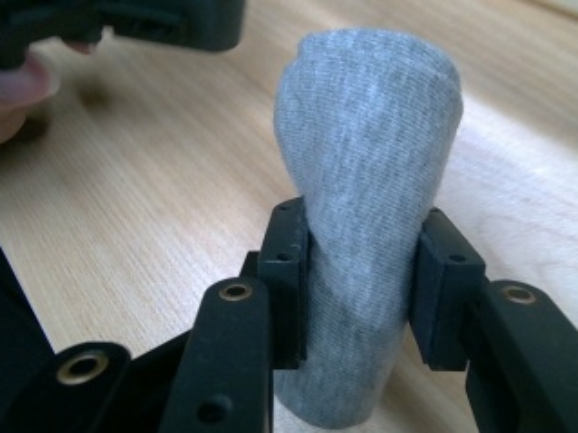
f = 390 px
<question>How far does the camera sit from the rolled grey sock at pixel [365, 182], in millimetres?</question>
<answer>81</answer>
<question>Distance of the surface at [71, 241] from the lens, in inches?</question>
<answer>6.7</answer>
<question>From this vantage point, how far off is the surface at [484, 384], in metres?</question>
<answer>0.065</answer>
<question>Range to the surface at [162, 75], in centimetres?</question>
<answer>19.0</answer>
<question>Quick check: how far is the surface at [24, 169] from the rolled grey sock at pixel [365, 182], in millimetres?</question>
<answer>182</answer>
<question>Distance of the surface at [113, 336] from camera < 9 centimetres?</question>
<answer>Nope</answer>
